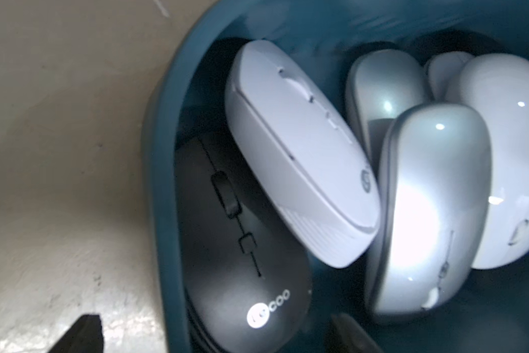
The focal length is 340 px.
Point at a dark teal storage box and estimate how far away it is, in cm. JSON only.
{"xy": [332, 15], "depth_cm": 12.4}
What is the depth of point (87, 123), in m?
0.132
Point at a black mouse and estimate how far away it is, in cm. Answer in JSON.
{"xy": [245, 258], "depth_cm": 11.9}
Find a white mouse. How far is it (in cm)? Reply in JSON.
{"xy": [501, 85], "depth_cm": 15.6}
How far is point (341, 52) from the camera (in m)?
0.163
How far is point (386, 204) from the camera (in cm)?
13.3
